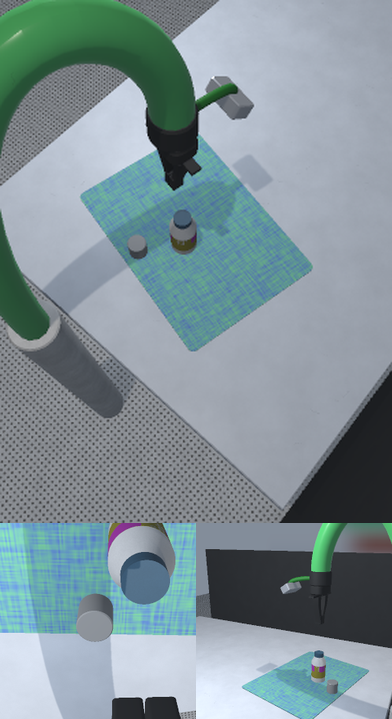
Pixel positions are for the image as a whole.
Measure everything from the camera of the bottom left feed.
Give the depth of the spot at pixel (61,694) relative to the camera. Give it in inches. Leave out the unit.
15.7
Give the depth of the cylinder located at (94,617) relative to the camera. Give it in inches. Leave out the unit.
11.8
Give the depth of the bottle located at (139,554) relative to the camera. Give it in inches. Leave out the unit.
8.2
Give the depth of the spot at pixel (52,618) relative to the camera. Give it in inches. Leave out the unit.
13.4
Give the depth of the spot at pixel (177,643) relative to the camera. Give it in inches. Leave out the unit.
14.0
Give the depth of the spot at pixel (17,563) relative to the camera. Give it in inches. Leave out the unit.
12.2
